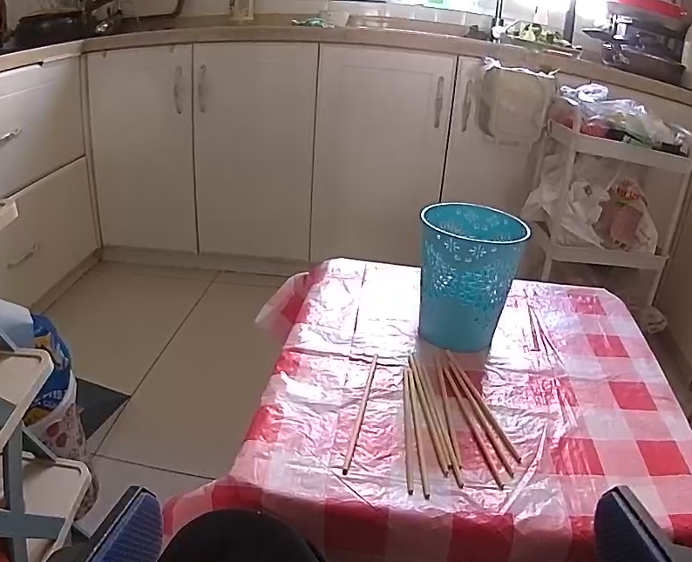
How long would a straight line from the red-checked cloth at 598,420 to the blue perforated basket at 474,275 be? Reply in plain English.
approx 22.6cm
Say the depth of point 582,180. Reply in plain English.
121.3cm from the camera.
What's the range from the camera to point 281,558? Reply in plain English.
Roughly 29.7cm from the viewpoint.
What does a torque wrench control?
How tightly a fastener is turned.
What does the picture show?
A kitchen with a table in a red and white checked cover, holding a blue perforated bin and some loose wooden sticks that look like chopsticks.
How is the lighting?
Bright window light with glare on the tabletop.
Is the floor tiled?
Yes, with light-coloured tiles.
